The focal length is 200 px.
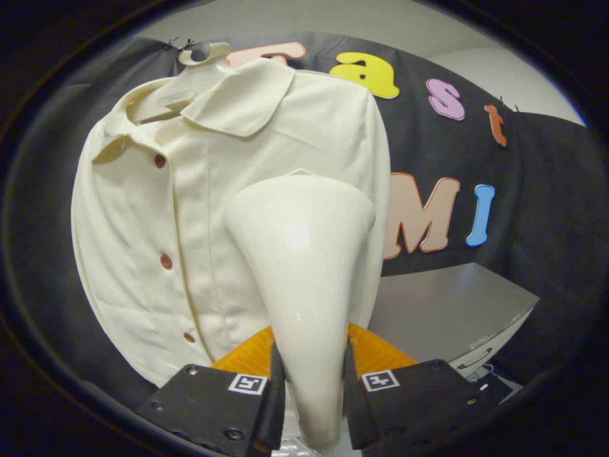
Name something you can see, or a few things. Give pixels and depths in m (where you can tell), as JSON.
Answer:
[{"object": "pale hanger", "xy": [203, 73]}, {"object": "square black-and-white marker", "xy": [379, 380], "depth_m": 0.054}, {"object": "smooth grey tabletop", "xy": [450, 304], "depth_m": 0.358}, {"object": "garment steamer", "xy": [305, 267]}, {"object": "cream shirt", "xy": [184, 209]}]

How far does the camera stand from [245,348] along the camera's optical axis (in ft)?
0.307

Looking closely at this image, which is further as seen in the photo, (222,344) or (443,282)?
(443,282)

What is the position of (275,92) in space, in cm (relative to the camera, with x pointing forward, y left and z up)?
(14.9, 3.0, 14.7)

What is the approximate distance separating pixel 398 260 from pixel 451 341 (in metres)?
0.415

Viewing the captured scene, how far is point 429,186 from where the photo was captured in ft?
1.855

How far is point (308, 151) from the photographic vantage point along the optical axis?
0.157m

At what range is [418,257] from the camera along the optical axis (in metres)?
0.637

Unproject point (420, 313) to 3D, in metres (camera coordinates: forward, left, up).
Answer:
(0.348, -0.246, -0.207)

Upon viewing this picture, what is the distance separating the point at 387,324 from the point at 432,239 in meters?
0.447

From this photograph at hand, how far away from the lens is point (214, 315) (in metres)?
0.165

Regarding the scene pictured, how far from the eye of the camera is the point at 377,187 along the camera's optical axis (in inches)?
7.22

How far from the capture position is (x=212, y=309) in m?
0.164

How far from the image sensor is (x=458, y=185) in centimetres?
56.8

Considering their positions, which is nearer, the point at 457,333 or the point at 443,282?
the point at 457,333

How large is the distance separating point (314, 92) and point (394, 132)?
482 mm

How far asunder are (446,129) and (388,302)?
27.27 inches

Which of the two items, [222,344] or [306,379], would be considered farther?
[222,344]
